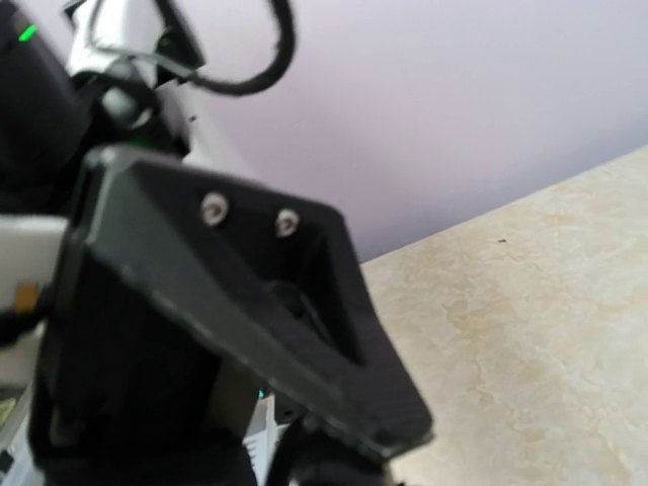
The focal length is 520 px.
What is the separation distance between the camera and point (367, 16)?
640mm

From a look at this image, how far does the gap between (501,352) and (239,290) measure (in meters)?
0.436

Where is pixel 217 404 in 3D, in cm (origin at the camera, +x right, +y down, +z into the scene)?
(-3.0, 4.8, 14.8)

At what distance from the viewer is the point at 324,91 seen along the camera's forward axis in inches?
26.77

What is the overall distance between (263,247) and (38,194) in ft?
0.341

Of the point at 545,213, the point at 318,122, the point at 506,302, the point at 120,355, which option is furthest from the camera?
the point at 318,122

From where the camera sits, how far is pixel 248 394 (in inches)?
6.21

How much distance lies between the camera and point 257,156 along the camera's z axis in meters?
0.712

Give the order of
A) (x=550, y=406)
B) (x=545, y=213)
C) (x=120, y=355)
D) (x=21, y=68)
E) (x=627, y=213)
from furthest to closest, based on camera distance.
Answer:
(x=545, y=213) > (x=627, y=213) > (x=550, y=406) > (x=21, y=68) > (x=120, y=355)

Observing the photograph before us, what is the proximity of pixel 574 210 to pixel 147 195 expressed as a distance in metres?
0.643

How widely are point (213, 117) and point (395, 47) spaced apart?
26.3 cm

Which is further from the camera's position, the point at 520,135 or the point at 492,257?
the point at 520,135

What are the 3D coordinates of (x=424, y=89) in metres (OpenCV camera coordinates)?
(0.145, -0.212, 0.688)

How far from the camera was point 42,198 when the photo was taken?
175 millimetres

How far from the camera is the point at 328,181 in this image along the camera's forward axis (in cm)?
73.7

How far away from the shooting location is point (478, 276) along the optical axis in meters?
0.594

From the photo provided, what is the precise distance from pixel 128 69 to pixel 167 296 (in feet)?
0.722

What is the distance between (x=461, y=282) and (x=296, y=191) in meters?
0.275

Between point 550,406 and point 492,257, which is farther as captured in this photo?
point 492,257

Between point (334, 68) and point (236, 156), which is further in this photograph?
point (236, 156)

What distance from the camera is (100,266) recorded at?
0.359 feet

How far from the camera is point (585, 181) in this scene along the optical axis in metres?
0.672

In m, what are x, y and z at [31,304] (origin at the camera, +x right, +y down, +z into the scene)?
(-0.068, 0.015, 0.113)
